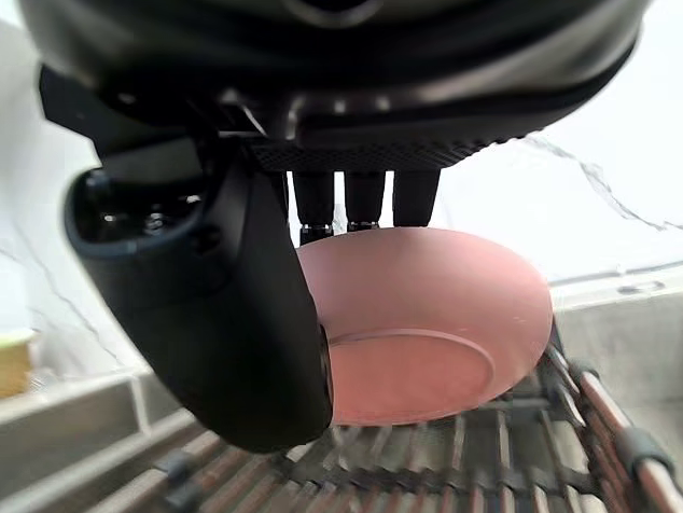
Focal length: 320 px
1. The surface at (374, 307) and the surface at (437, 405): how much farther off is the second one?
0.039 m
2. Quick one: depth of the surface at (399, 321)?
0.107 m
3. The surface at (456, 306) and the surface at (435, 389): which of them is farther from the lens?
the surface at (435, 389)
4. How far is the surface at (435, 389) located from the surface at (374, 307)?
0.059 m
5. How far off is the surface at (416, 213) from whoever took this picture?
0.122 m
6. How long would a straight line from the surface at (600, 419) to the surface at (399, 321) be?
0.083 m
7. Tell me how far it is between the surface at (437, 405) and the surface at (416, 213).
0.087 m
